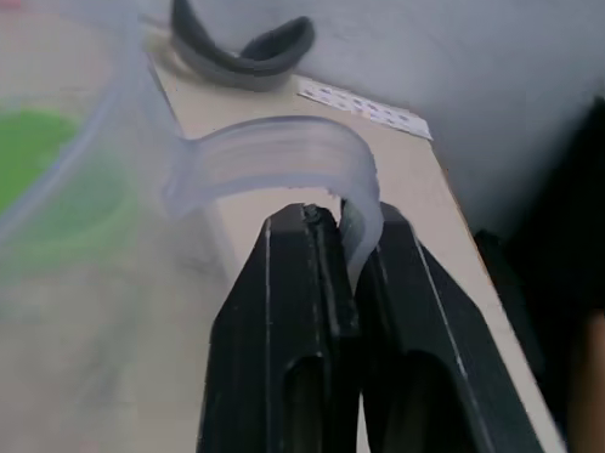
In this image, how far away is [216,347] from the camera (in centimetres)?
6.1

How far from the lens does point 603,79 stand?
2.615 feet

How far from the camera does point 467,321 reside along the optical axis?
0.209 feet

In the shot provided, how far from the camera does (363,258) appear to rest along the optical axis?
0.069 meters

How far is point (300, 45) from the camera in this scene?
0.643m

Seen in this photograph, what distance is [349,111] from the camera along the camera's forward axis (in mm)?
684

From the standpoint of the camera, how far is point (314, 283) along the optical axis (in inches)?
2.52

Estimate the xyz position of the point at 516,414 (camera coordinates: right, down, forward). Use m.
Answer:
(0.027, 0.024, 0.061)

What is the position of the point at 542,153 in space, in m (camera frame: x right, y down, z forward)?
(0.435, -0.133, 0.873)

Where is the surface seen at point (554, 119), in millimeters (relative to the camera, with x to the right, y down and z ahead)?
(437, -186, 833)

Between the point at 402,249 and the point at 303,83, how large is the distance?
0.649 m

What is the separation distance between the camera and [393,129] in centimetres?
70.4

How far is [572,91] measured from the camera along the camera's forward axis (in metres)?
0.805
